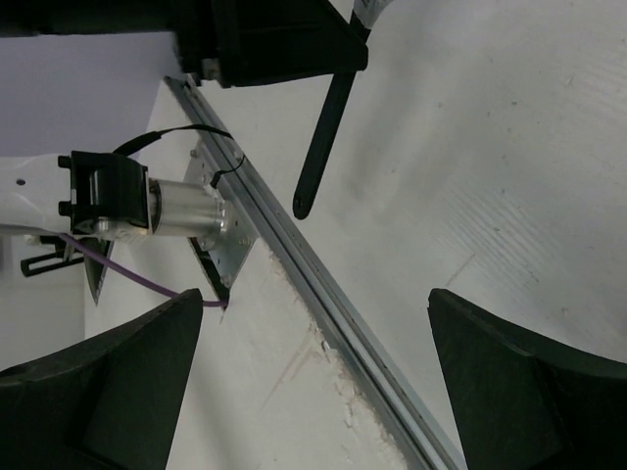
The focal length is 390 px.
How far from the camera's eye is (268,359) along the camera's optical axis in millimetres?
391

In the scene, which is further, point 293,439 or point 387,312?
point 293,439

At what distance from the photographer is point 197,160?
1.707 ft

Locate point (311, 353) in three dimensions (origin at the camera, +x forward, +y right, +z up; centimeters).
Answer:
(34.4, -0.6, -10.4)

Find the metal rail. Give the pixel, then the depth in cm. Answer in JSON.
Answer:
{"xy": [323, 274], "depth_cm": 34.3}

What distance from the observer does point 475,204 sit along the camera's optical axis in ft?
0.794

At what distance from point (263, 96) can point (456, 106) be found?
9.43 inches

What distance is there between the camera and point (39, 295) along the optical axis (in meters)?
1.965

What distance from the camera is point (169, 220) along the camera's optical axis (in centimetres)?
42.3

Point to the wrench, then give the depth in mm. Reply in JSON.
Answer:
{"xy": [323, 136], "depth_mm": 241}

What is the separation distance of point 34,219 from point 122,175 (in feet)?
0.273

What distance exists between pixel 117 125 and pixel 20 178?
363 mm

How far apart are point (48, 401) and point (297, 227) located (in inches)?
12.31

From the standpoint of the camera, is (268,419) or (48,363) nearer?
(48,363)

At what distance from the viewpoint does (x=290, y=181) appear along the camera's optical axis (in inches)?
15.09

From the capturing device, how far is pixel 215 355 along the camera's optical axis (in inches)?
18.79

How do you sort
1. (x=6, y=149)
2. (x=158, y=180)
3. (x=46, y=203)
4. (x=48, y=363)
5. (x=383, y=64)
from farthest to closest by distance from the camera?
(x=6, y=149), (x=158, y=180), (x=46, y=203), (x=383, y=64), (x=48, y=363)

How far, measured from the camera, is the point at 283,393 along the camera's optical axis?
1.216 ft

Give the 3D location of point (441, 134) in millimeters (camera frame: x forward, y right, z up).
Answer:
(261, 84, 70)
